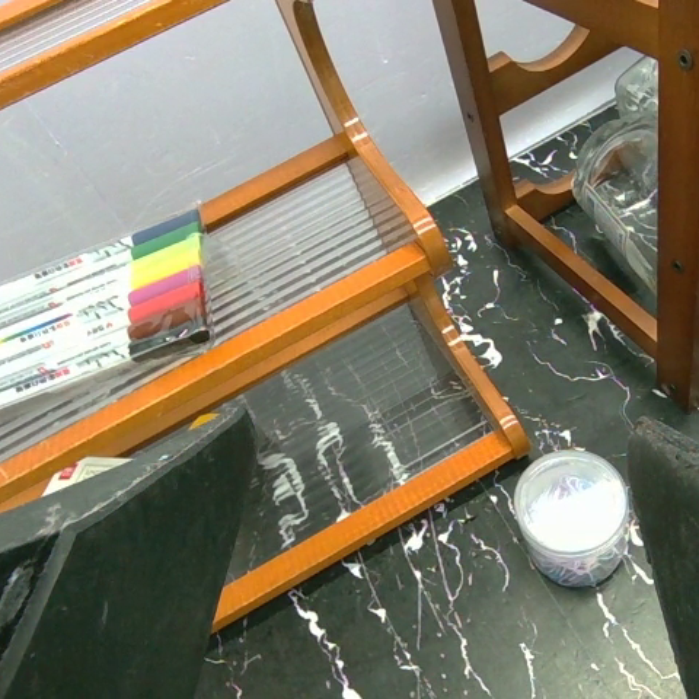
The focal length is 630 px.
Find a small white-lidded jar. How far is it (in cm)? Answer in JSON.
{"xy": [574, 513], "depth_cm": 32.6}
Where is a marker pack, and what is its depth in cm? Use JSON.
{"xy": [80, 313], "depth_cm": 33.8}
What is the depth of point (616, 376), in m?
0.429
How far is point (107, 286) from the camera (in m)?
0.346
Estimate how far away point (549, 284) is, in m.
0.497
